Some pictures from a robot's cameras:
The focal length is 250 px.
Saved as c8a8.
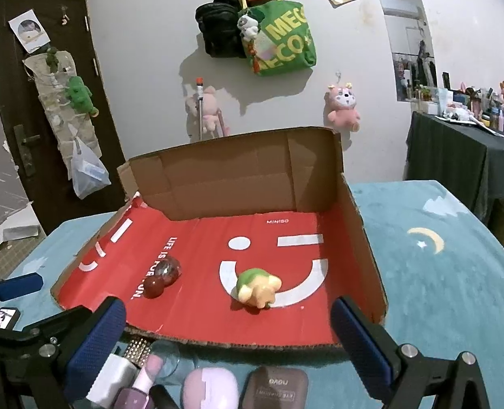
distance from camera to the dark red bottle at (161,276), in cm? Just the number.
28.6

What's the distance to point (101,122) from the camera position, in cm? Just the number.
130.1

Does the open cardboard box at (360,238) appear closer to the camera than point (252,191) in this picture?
Yes

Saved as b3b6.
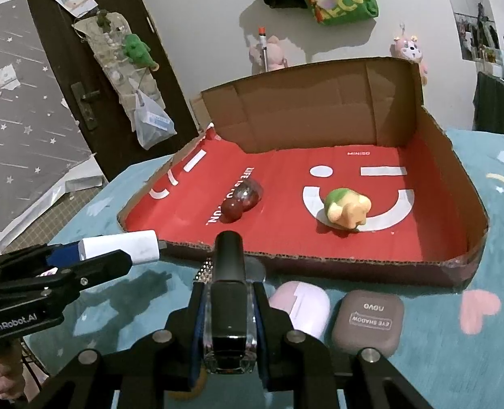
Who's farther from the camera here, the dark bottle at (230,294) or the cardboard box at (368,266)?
cardboard box

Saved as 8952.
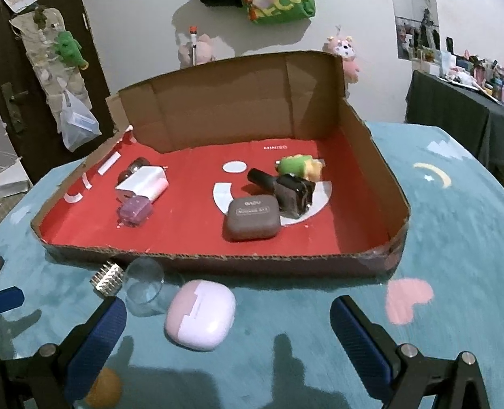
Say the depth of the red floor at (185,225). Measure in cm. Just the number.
25.0

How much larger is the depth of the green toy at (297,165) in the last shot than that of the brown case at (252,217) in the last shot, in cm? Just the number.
3.5

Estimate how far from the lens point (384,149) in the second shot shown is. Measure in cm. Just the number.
33.7

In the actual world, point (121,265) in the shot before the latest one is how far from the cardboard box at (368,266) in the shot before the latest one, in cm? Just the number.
16.9

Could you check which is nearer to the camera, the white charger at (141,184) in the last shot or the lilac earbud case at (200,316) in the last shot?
lilac earbud case

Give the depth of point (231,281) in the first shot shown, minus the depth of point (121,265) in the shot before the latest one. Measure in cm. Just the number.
14.2

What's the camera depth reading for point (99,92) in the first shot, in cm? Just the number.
127.2

